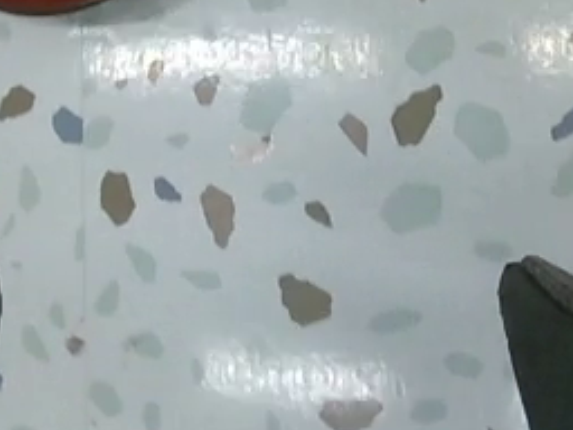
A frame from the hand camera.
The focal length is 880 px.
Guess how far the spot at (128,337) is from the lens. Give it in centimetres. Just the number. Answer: 31.3
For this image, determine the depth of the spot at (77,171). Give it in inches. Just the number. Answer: 12.5
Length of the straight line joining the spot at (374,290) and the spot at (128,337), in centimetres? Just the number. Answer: 9.3
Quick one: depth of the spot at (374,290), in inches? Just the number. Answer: 10.9
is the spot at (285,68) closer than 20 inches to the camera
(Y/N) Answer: Y
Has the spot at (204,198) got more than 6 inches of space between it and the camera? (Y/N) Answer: Y
